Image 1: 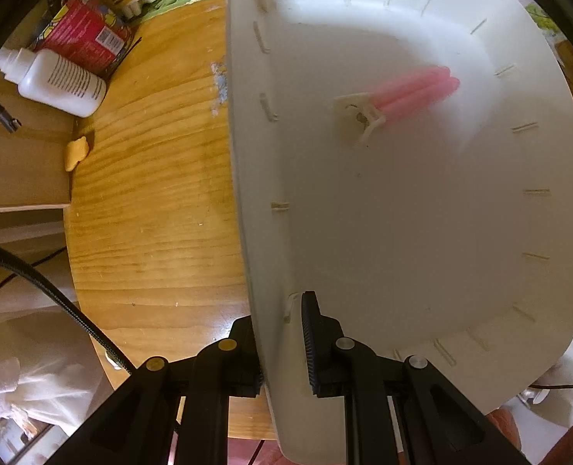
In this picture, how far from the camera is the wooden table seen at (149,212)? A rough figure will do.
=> 265 mm.
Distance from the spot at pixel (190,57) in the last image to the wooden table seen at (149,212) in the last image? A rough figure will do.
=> 226 mm.
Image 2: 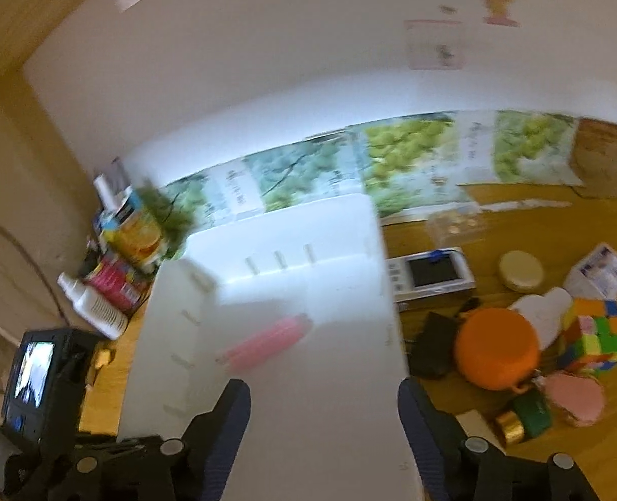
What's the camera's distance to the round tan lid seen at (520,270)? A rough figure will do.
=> 276 mm.
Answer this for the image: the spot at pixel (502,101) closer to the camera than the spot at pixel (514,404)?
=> No.
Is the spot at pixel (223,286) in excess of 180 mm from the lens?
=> Yes.
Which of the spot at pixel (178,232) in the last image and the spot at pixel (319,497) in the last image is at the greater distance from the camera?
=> The spot at pixel (178,232) in the last image.
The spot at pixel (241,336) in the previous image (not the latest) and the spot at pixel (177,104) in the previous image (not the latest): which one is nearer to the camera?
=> The spot at pixel (241,336) in the previous image (not the latest).
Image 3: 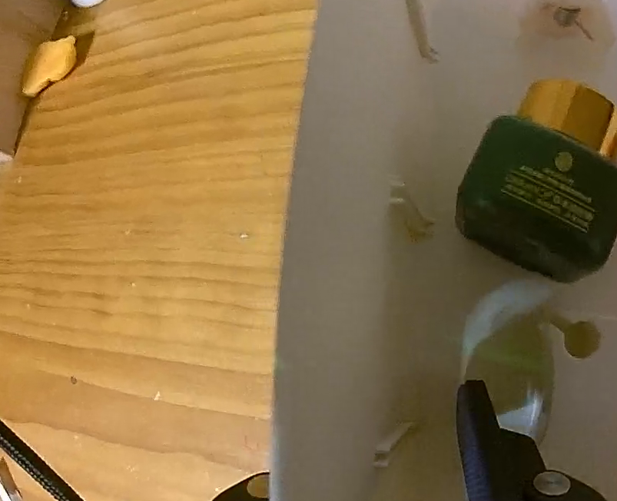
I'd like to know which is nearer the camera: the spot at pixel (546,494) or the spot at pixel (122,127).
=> The spot at pixel (546,494).
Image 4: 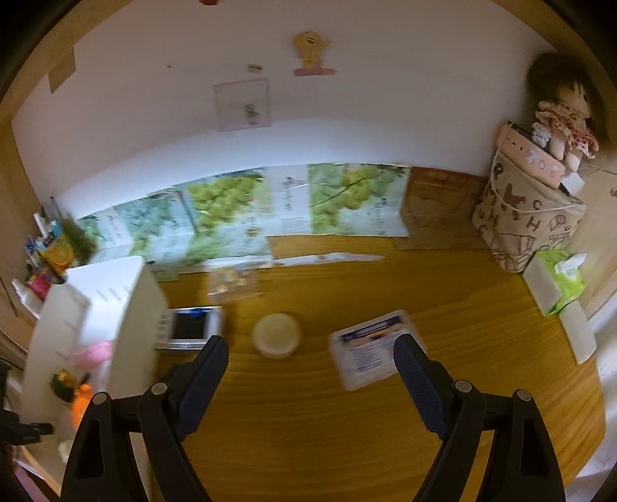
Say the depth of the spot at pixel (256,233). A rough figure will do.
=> 379 mm.
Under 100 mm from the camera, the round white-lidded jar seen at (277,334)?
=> No.
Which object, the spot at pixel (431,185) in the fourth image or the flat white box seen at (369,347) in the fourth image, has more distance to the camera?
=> The spot at pixel (431,185) in the fourth image.
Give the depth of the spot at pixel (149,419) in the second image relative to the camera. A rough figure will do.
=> 236 mm.
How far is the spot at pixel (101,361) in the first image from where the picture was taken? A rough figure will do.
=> 290 mm.
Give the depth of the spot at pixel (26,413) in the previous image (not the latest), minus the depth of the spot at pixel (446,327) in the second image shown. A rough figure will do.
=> 44 mm.
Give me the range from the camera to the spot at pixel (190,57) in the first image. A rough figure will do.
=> 247 mm.
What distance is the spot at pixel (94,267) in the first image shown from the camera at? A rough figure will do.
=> 276 mm.
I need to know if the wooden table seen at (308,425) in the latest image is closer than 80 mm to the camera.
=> No.
